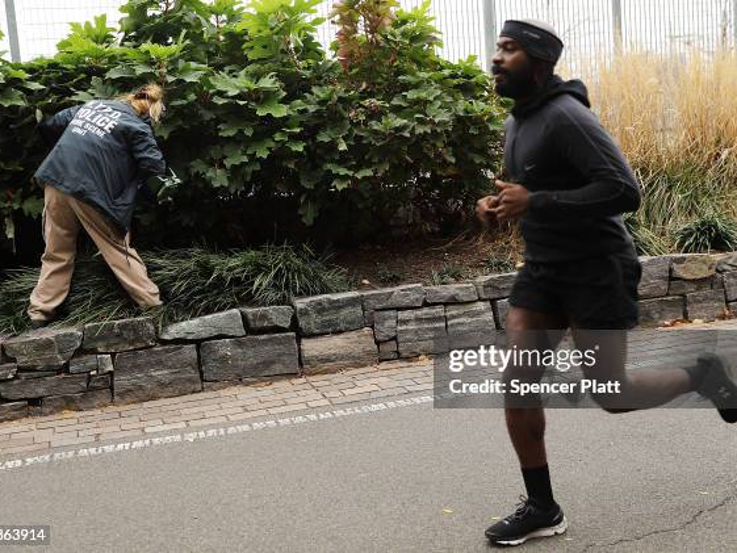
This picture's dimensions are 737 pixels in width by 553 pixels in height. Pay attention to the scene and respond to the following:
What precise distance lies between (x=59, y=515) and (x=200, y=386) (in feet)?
7.09

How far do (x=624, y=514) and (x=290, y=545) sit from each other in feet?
4.68

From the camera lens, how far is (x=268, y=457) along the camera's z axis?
4.50 meters

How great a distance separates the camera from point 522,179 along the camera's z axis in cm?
316

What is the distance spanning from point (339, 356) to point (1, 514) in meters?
2.88

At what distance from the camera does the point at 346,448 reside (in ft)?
15.0

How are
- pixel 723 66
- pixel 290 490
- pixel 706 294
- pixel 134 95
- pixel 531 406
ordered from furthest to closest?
pixel 723 66 > pixel 706 294 > pixel 134 95 > pixel 290 490 > pixel 531 406

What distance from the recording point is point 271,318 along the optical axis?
6080mm

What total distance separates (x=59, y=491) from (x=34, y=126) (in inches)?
139

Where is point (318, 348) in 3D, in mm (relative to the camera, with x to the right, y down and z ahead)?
(-375, 542, 6231)

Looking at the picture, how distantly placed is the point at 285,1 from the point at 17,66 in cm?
219

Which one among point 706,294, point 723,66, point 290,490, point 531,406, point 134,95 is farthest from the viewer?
point 723,66

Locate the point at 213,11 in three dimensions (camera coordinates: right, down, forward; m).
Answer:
(-1.33, -2.28, 7.13)

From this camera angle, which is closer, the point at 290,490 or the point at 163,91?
the point at 290,490

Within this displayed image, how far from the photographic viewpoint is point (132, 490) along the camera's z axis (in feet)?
13.5

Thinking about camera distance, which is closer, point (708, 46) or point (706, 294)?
point (706, 294)

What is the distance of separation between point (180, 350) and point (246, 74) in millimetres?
2437

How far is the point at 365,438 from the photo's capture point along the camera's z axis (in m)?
4.75

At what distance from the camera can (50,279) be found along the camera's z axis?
6050 mm

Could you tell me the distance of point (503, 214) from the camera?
119 inches

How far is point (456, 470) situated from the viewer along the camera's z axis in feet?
13.6

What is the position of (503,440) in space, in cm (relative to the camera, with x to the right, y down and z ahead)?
(74, 90, 457)

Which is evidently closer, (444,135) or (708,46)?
(444,135)
